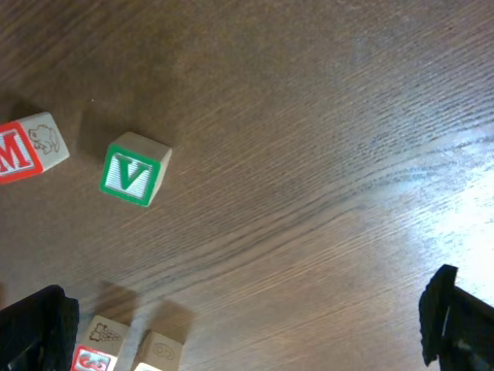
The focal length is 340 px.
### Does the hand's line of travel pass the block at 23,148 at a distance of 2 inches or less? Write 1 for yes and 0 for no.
0

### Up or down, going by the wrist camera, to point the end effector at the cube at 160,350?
down

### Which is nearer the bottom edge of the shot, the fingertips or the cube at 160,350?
the cube at 160,350

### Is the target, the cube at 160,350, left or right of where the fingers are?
left

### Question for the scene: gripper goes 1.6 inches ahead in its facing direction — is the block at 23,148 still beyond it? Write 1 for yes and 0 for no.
1

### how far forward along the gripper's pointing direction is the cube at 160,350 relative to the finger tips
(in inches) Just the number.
4.3

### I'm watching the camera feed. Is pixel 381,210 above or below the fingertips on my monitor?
above

